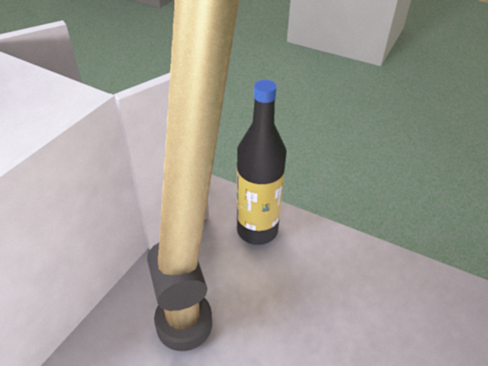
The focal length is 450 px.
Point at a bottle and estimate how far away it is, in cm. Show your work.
Position in the image: (260, 171)
Endpoints: (237, 161), (285, 162)
Span in pixels = √((285 - 237)² + (162 - 161)²) = 48 px
Physical span ≈ 7.3 cm
Distance from the camera = focal length × physical span / span in pixels = 450 × 7.3 / 48 = 68.4 cm
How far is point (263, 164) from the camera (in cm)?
66.5
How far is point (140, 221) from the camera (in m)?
0.734
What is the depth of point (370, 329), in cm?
68.8
